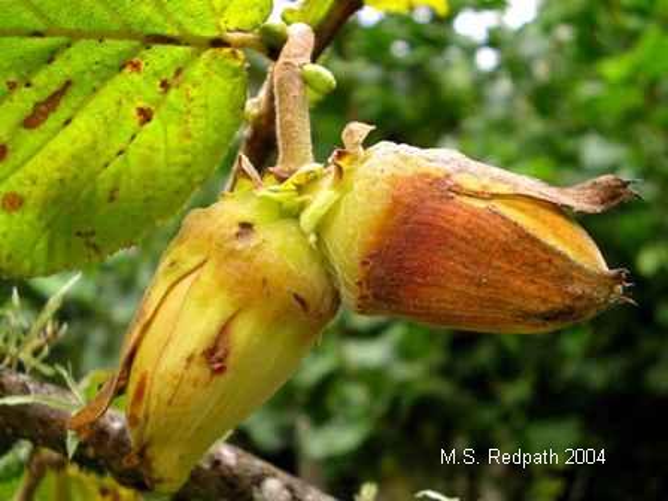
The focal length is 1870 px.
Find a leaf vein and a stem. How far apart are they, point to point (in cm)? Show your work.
Leaf vein: at (103, 169), depth ≈ 20.2 cm
Stem: at (292, 102), depth ≈ 19.1 cm
Gap across the image ≈ 2.2 cm
Depth gap = 20.2 − 19.1 = 1.1 cm
Total distance = √(gap across the image² + depth gap²) = √(2.2² + 1.1²) = 2.5 cm
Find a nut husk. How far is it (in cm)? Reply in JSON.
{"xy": [464, 240], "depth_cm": 17.7}
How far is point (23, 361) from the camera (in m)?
0.23
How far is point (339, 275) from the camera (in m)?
0.18
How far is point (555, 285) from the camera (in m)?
0.18
